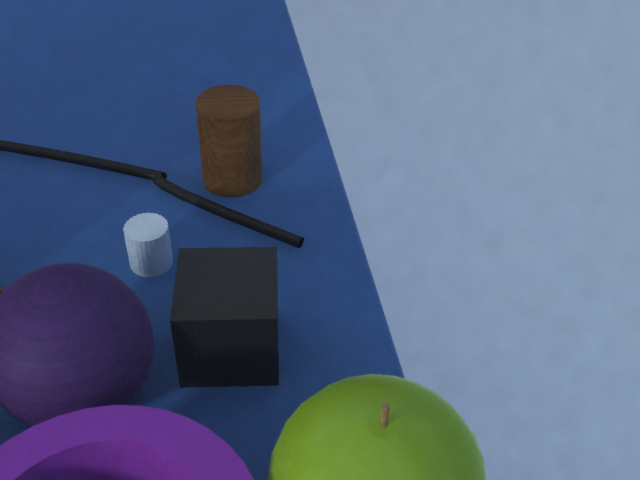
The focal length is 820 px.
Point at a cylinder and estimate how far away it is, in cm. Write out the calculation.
Position in the image: (230, 140)
Edges: (226, 85), (234, 197)
Size in the image = √((234 - 226)² + (197 - 85)²) = 112 px
Real size ≈ 6.1 cm
Depth = focal length × real size / size in the image = 820 × 6.1 / 112 = 44.7 cm
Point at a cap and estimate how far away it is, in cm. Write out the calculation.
Position in the image: (148, 244)
Edges: (143, 213), (153, 276)
Size in the image = √((153 - 143)² + (276 - 213)²) = 64 px
Real size ≈ 3.1 cm
Depth = focal length × real size / size in the image = 820 × 3.1 / 64 = 39.7 cm
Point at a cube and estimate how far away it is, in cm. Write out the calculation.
Position in the image: (226, 317)
Edges: (223, 248), (225, 386)
Size in the image = √((225 - 223)² + (386 - 248)²) = 138 px
Real size ≈ 5.9 cm
Depth = focal length × real size / size in the image = 820 × 5.9 / 138 = 35.1 cm
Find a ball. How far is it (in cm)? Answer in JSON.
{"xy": [71, 342], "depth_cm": 29.6}
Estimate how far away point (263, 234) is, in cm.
42.9
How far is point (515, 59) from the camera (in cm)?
237.3
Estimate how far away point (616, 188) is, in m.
1.931
